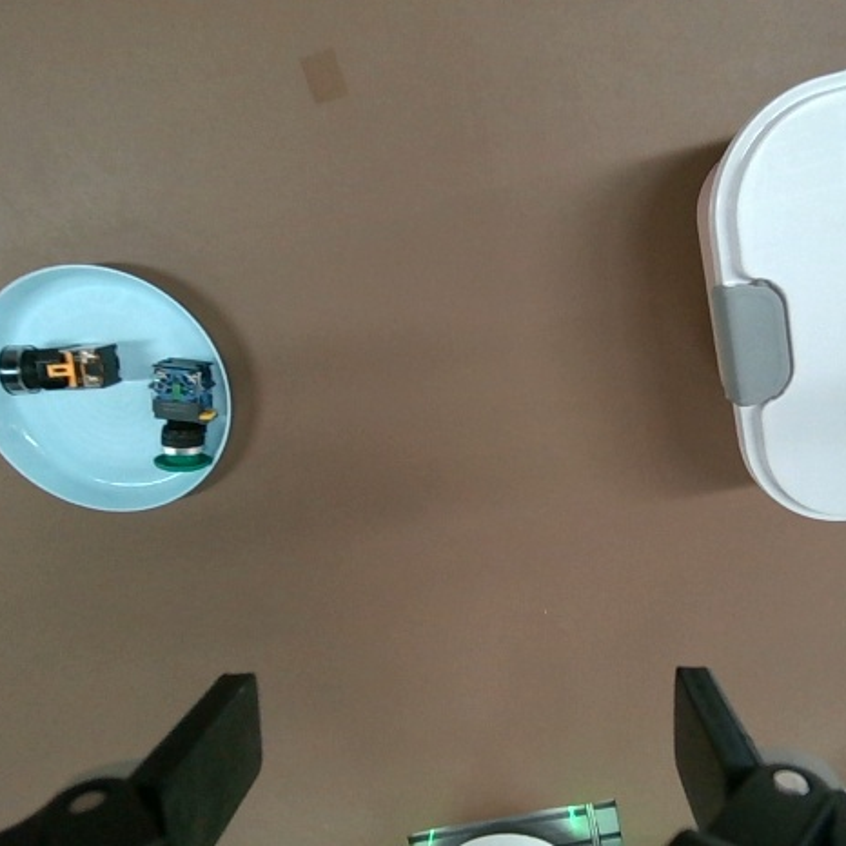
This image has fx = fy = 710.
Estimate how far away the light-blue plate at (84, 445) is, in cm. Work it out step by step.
Actual size ≈ 18.6 cm
Opposite edges: (1, 290), (196, 485)
Size in the image = √((196 − 1)² + (485 − 290)²) = 276 px
Distance = focal length × actual size / size in the image = 710 × 18.6 / 276 = 47.8 cm
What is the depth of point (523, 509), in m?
0.557
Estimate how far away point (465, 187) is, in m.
0.483
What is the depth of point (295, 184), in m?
0.479
